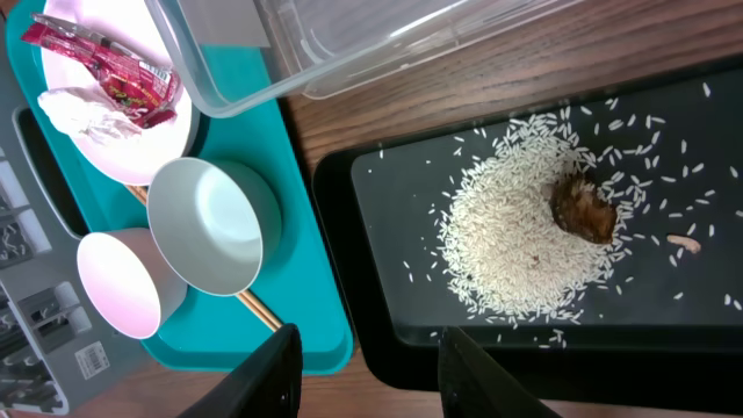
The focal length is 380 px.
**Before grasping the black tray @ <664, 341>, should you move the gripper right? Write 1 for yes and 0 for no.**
1

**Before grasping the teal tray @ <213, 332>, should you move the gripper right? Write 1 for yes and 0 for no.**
0

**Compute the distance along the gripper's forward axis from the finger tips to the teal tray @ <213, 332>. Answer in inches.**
9.8

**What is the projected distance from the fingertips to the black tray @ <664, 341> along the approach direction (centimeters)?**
11.2

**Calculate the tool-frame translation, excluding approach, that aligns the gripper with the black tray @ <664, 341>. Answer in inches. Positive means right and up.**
[7.5, -4.2]

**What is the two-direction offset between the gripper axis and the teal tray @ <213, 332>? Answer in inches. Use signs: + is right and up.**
[-6.9, -9.0]

